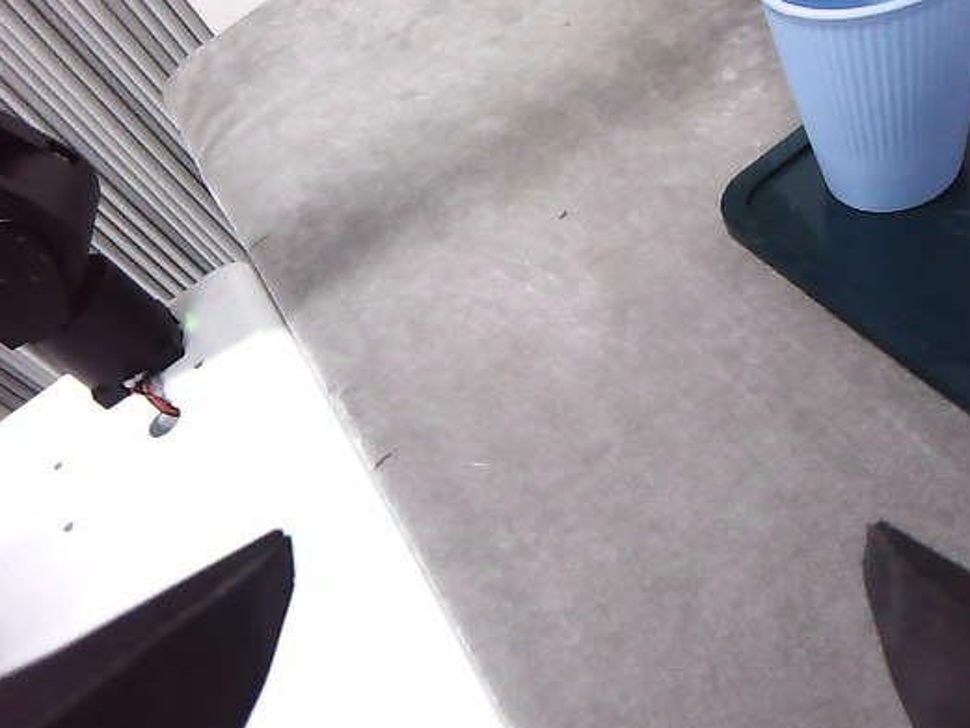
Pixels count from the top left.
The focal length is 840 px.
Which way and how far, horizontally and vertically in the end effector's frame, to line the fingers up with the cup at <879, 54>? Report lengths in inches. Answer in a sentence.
In the gripper's own frame, pointing the fingers straight at the cup at <879, 54> calls for a shift of 4.0 in right and 2.5 in up.
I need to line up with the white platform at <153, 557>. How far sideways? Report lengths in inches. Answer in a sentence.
The lateral shift required before the jaws line up with the white platform at <153, 557> is 8.0 in left.
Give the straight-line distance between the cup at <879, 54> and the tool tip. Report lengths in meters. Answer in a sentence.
Right now, the cup at <879, 54> is 0.233 m from the gripper tips.
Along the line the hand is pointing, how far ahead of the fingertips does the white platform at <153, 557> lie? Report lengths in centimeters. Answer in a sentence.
The white platform at <153, 557> lies ahead of the gripper tips, along the gripper axis, by 23.8 cm.
